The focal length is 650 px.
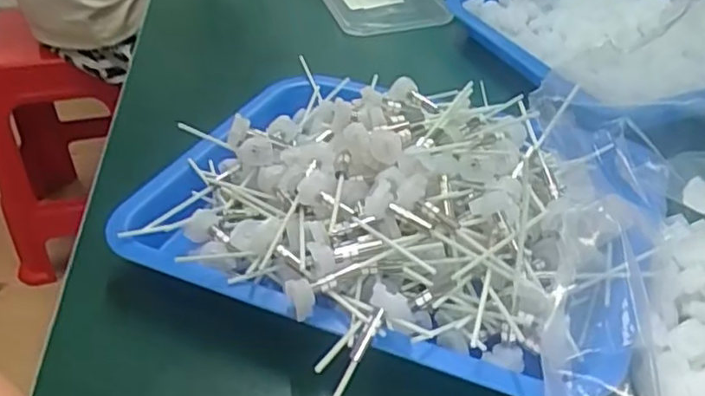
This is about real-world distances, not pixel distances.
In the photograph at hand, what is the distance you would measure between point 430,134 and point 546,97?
0.209ft

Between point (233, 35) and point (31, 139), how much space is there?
0.748m

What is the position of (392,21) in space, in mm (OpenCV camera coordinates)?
(39, -171, 638)

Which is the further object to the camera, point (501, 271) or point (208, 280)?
point (208, 280)

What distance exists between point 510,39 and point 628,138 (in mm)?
229

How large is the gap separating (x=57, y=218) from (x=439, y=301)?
122.1 cm

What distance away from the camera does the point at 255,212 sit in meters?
0.373

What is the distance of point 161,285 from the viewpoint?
35.4 cm

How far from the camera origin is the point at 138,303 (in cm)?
36.4

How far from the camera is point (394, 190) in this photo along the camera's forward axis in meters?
0.323

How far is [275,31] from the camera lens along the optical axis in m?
0.867

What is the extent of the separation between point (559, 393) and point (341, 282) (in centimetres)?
11.0

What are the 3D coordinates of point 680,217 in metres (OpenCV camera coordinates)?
(0.186, 0.011, 0.361)

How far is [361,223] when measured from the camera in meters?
0.332

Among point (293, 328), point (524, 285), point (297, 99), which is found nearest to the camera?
point (524, 285)

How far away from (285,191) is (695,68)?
371mm

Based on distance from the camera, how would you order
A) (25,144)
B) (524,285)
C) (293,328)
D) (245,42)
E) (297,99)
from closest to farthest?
1. (524,285)
2. (293,328)
3. (297,99)
4. (245,42)
5. (25,144)

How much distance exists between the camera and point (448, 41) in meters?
0.657

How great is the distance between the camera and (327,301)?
309 mm

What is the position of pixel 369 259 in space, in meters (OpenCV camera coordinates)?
(0.008, 0.030, 0.317)

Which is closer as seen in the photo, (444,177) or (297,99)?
(444,177)

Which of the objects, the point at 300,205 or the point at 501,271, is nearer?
the point at 501,271

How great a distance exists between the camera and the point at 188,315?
35.3cm
